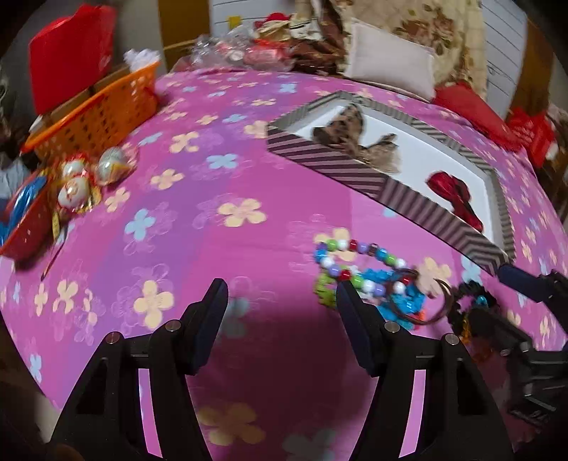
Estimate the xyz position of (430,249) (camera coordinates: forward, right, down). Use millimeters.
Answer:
(181, 148, 17)

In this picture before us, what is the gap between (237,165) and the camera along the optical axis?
0.811ft

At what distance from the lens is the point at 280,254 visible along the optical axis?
6.99 inches

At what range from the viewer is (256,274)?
0.545 ft

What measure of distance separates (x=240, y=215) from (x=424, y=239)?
18.5cm

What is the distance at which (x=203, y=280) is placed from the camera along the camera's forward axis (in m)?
0.162

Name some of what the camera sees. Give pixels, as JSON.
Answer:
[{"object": "beaded bracelets", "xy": [355, 266]}]

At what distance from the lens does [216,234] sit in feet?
0.617

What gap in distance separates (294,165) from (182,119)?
0.258 metres

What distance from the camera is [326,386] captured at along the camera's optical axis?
116mm

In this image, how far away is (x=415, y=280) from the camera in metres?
0.144

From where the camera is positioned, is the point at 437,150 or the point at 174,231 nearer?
the point at 174,231

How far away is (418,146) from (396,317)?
29.8 centimetres

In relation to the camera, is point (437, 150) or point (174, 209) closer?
point (174, 209)

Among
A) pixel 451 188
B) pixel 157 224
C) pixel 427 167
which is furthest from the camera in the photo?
pixel 427 167

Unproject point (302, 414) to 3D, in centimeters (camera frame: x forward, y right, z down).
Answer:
(10.5, 1.4, 11.7)

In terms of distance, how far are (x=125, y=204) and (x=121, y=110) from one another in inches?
9.13

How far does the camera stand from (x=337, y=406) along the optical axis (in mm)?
107
